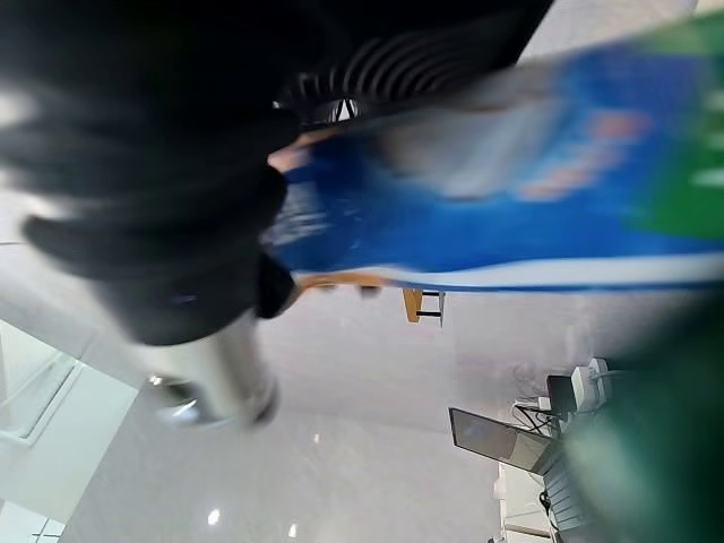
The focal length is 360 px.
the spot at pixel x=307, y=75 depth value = 10.3 centimeters
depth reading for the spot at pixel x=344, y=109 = 12.0 centimeters
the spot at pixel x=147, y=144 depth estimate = 6.6 centimeters
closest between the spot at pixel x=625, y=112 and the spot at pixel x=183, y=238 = the spot at pixel x=183, y=238
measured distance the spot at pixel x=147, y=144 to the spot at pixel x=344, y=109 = 7.3 centimeters
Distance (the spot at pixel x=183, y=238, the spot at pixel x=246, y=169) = 1.8 centimeters
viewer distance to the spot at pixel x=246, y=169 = 6.7 centimeters
